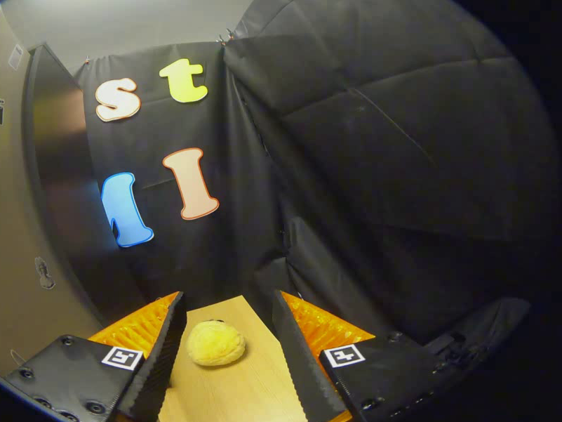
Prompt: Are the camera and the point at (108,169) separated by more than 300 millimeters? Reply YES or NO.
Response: YES

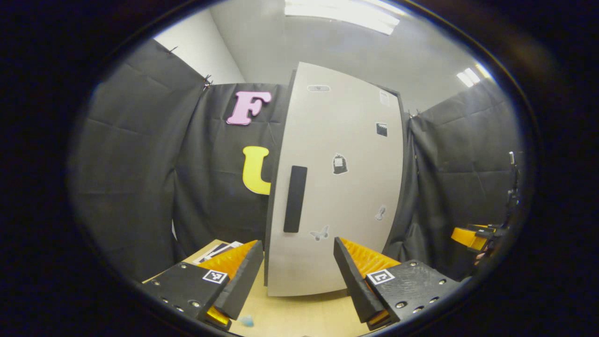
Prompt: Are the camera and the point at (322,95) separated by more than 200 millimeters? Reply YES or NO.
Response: YES

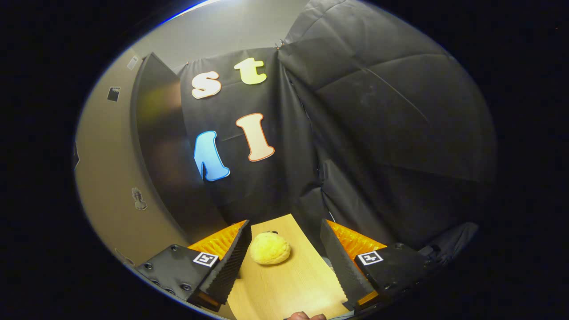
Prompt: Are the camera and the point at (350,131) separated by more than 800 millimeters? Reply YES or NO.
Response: NO

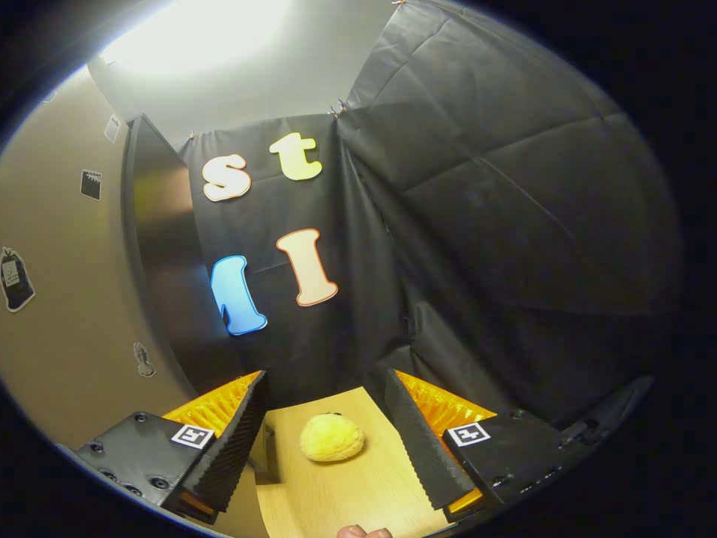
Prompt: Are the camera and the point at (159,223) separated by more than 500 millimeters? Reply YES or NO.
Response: NO

